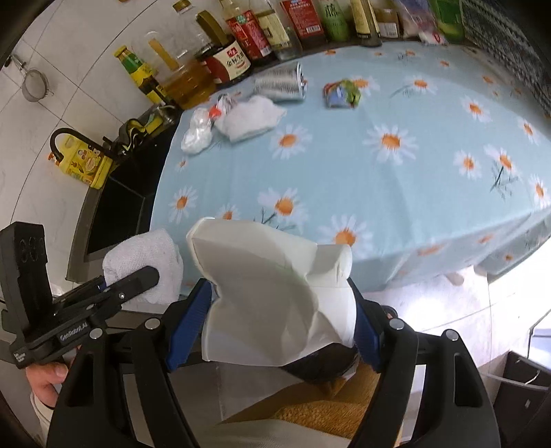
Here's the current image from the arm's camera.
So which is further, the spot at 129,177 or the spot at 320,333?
spot at 129,177
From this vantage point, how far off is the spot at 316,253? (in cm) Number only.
8.4
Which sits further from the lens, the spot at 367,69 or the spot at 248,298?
spot at 367,69
